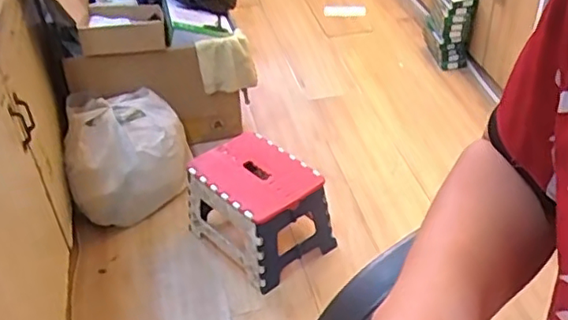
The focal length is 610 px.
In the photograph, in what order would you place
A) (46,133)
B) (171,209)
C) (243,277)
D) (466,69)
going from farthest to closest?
(466,69), (171,209), (243,277), (46,133)

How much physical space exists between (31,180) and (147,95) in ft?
1.419

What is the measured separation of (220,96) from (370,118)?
523 millimetres

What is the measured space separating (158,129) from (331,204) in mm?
476

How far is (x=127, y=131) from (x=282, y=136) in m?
0.493

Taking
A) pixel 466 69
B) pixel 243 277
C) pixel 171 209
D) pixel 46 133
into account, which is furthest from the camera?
pixel 466 69

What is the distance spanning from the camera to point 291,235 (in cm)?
137.2

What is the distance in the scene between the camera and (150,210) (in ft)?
5.207

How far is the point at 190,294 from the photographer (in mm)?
1384

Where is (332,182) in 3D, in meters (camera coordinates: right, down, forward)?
(0.129, 0.059, 1.600)

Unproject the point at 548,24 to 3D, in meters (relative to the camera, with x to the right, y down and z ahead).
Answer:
(0.152, -0.078, 0.344)

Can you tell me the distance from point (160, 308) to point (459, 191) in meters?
1.060

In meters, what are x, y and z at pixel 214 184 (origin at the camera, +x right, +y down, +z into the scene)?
(-0.152, 0.055, 1.358)

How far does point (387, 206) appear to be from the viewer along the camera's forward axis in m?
1.568

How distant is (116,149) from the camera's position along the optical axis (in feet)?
4.954

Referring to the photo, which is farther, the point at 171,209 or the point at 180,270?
the point at 171,209

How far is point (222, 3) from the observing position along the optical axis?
181.4 cm

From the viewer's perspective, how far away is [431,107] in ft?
6.390

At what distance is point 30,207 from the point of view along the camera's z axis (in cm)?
138.0

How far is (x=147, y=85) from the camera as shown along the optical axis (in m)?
1.668

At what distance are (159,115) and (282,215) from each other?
501 mm

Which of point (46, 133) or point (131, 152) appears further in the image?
point (131, 152)
